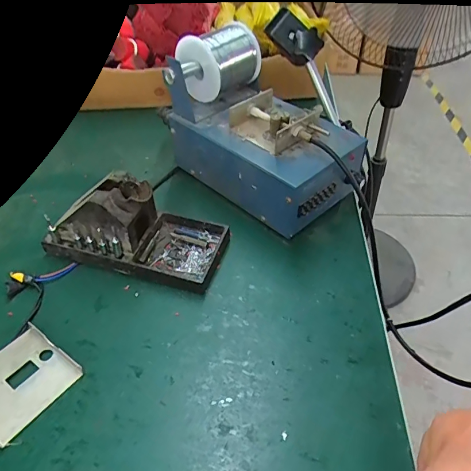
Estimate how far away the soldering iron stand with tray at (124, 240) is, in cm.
38.5
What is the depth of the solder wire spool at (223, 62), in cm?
46.5
